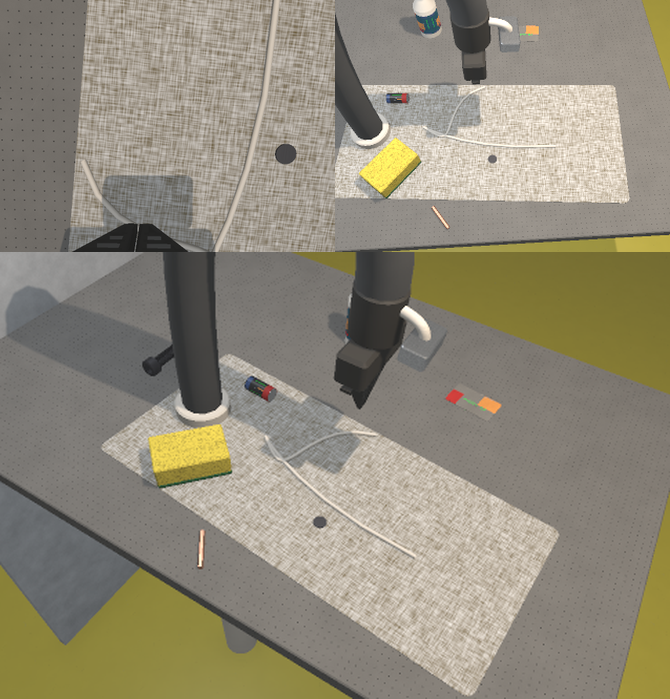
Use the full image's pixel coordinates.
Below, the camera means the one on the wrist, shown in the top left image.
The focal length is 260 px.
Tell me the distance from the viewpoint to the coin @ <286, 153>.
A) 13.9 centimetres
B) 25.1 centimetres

B)

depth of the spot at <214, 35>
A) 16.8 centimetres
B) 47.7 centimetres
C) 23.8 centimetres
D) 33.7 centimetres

C)

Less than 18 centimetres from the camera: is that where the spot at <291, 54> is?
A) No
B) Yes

A)

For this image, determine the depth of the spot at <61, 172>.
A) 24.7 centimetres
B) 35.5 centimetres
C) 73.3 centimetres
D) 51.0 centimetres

A)

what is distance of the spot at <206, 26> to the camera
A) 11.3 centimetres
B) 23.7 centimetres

B)

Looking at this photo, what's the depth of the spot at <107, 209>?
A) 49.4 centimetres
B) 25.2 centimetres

B)

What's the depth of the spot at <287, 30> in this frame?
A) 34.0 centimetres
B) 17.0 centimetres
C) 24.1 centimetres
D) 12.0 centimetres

C)

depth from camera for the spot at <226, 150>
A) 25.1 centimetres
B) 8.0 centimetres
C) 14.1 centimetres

A)

